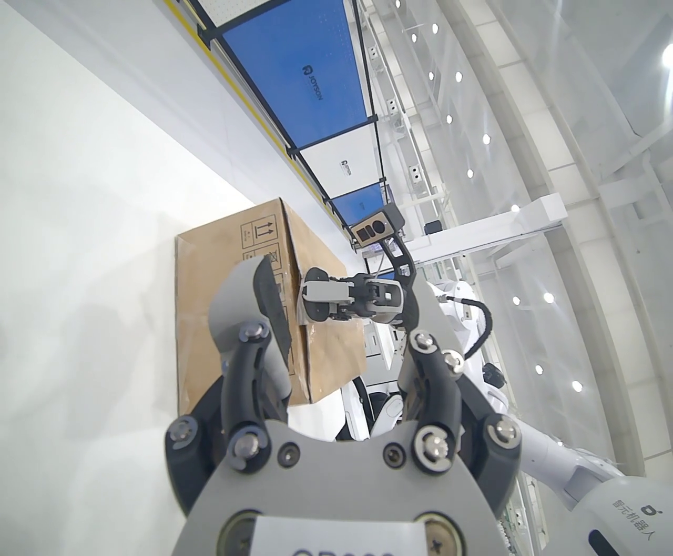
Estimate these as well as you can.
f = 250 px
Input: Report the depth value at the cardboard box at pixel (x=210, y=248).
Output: 0.32m
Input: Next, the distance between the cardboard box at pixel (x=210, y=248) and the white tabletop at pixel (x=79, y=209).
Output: 0.13m
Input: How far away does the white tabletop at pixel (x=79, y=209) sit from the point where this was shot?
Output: 0.23m
